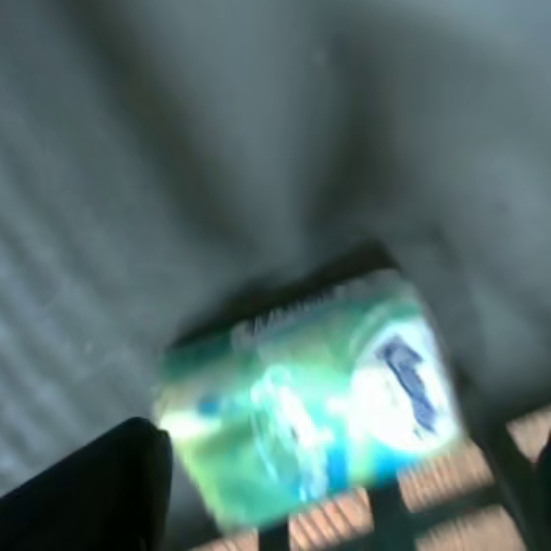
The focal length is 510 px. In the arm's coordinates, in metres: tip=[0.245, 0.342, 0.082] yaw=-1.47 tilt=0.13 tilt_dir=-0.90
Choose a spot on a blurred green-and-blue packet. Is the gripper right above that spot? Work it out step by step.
Blurred green-and-blue packet: pixel (310, 395)
Going straight down, the gripper lands at: (334, 364)
Gap right in the picture: about -0.007 m
Gap up in the picture: about -0.007 m
Picture right, in the arm's axes = (cos(yaw), sin(yaw)) = (cos(-1.47), sin(-1.47)) = (0.101, -0.995)
Picture up, in the arm's axes = (-sin(yaw), cos(yaw)) = (0.995, 0.101)
Move = gap right * picture right + gap up * picture up = -0.007 * (0.101, -0.995) + (-0.007) * (0.995, 0.101) = (-0.008, 0.006) m
Goal = tip + move = (0.245, 0.342) + (-0.008, 0.006) = (0.237, 0.348) m
Length of the move = sqrt((-0.008)^2 + 0.006^2) = 0.010 m
Lined up (within 0.02 m)? 0.010 < 0.02, so yes
